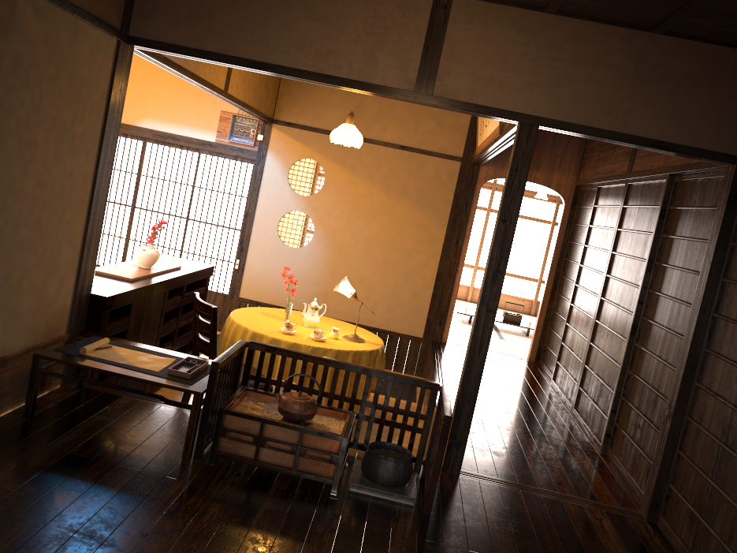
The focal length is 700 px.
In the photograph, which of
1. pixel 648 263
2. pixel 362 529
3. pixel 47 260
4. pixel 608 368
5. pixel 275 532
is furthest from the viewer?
pixel 608 368

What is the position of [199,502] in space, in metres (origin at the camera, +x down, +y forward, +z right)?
(0.98, 3.05, -0.73)

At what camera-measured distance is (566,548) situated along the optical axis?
338 cm

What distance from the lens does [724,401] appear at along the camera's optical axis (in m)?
3.45

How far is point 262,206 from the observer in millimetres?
7865

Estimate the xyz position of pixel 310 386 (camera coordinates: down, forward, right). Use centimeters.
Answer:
(63, 398, -33)

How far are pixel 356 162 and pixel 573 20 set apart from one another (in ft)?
13.8

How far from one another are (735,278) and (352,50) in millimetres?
2349

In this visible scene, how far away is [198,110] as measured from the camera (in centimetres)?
781

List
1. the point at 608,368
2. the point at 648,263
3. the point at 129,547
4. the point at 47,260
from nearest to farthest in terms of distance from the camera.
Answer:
the point at 129,547, the point at 47,260, the point at 648,263, the point at 608,368

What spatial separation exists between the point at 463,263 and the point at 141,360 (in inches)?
184

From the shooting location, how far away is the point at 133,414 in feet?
12.7

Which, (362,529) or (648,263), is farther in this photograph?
(648,263)

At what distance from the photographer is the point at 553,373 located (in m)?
6.83

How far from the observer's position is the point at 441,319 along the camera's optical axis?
783 centimetres

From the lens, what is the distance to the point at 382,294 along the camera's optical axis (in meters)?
7.86

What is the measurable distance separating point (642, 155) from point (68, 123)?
414 centimetres

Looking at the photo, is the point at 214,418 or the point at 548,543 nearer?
the point at 548,543

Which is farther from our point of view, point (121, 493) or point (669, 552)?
point (669, 552)

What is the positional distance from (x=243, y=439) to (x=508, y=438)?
7.17 ft

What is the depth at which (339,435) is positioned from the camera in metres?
3.36

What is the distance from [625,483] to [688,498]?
0.86m

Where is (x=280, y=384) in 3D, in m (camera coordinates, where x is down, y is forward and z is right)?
(0.61, 4.00, -0.50)
